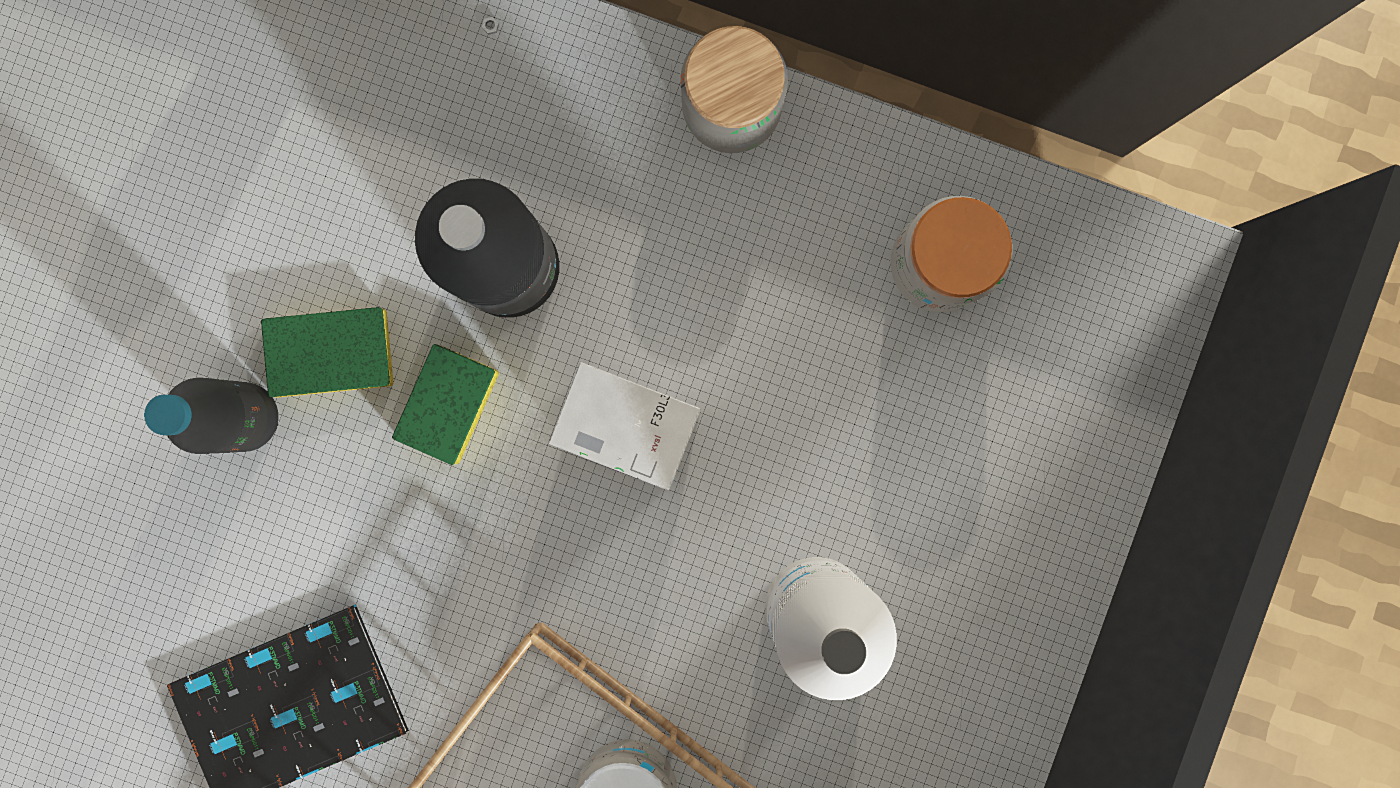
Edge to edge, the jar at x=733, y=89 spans 8 cm.
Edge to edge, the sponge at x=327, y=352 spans 7 cm.
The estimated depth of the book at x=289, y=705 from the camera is 155 cm.
